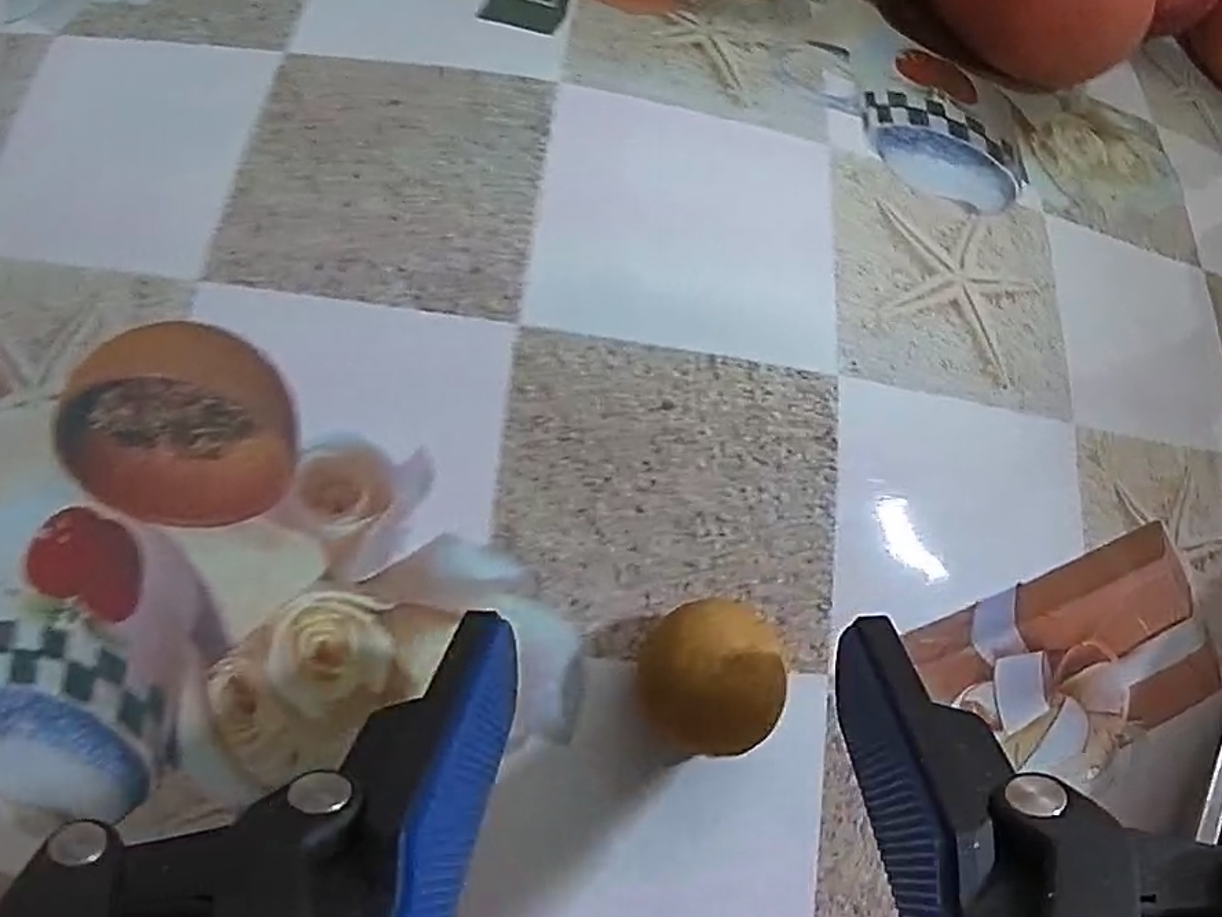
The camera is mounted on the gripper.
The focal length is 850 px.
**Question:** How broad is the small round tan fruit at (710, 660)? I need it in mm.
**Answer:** 25 millimetres

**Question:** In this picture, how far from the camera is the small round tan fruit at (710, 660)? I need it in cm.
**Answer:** 13.3 centimetres

